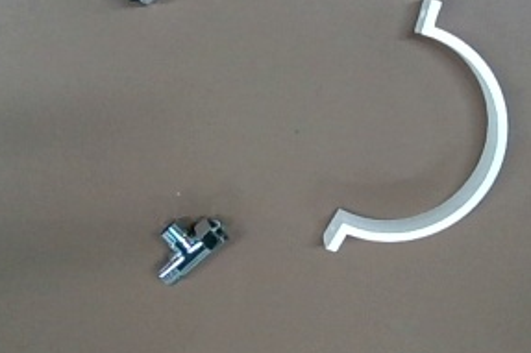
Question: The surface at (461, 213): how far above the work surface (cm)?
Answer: 1.9

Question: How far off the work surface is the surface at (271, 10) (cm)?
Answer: 0.0

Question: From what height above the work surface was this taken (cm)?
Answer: 52.0

